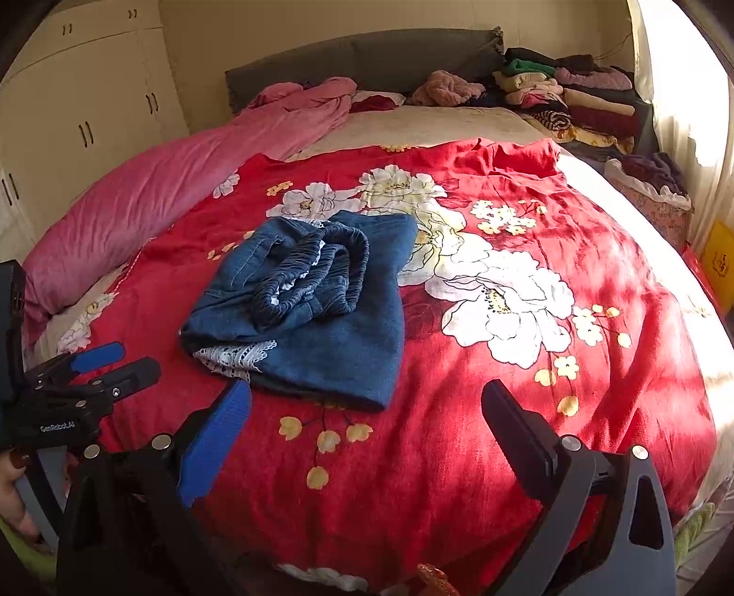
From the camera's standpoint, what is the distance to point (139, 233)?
0.496 meters

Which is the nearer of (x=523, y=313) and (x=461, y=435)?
(x=461, y=435)

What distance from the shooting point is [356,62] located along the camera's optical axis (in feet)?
4.979

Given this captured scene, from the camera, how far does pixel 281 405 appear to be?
0.206 meters

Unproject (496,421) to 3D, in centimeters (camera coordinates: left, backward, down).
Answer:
(-4.8, -9.1, 4.5)

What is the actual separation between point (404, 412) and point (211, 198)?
674mm

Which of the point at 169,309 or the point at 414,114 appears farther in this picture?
the point at 414,114

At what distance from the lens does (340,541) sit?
0.139 m

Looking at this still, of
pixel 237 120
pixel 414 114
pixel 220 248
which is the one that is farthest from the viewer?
pixel 414 114

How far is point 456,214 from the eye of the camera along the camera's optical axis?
0.367m

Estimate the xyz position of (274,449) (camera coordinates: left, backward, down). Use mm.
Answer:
(68, -183, 111)

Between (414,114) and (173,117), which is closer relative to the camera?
(414,114)

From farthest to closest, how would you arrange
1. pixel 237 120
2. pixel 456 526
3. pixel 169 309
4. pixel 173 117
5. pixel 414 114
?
pixel 173 117
pixel 414 114
pixel 237 120
pixel 169 309
pixel 456 526

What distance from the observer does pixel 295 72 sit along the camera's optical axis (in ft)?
5.278

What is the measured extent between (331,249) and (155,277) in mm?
346

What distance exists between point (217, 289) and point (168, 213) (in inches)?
19.16

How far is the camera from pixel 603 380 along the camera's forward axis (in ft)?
0.531

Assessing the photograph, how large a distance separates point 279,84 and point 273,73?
91.3 centimetres

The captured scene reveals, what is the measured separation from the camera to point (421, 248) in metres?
0.318

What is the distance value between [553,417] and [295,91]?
165.4 centimetres

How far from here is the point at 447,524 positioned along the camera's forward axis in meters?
0.131

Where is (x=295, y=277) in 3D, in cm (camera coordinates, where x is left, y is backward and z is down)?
(5.8, -22.9, -1.7)

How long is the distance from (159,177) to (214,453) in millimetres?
713
